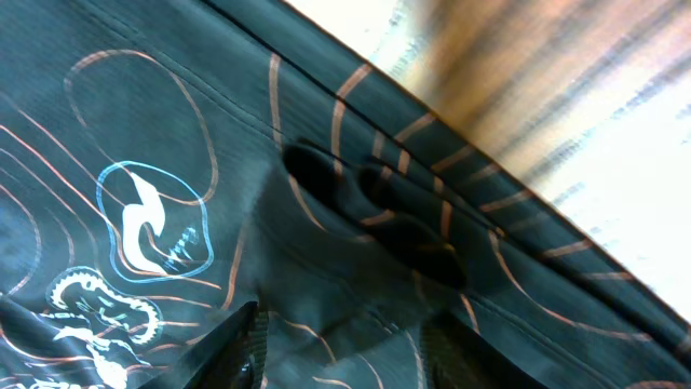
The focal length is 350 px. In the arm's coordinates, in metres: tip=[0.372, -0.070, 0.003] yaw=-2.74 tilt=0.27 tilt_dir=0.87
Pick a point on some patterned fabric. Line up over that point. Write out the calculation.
Patterned fabric: pixel (231, 174)
Going straight down, the gripper lands at: (344, 312)
Offset right in the picture ≈ -0.032 m
Offset up in the picture ≈ 0.037 m
Picture right, in the arm's axes = (cos(yaw), sin(yaw)) = (cos(-2.74), sin(-2.74)) = (-0.920, -0.391)
Picture up, in the arm's axes = (-sin(yaw), cos(yaw)) = (0.391, -0.920)
Move = offset right * picture right + offset up * picture up = -0.032 * (-0.920, -0.391) + 0.037 * (0.391, -0.920) = (0.044, -0.022) m
New position = tip + move = (0.372, -0.070) + (0.044, -0.022) = (0.416, -0.092) m
Distance to move = sqrt(0.044^2 + (-0.022)^2) = 0.049 m
Lined up before the move (within 0.02 m)? 0.049 >= 0.02, so no
